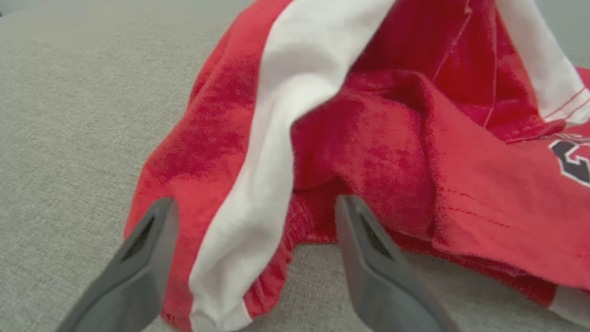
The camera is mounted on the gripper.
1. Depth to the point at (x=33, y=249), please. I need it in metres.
Around 0.179 m
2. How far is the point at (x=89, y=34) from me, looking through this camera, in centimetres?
Around 37.9 cm
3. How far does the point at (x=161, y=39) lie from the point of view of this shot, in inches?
Around 13.8 in
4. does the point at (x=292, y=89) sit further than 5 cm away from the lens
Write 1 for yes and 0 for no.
1
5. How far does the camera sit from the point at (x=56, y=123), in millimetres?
Around 254 mm
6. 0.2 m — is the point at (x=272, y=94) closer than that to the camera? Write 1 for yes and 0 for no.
1
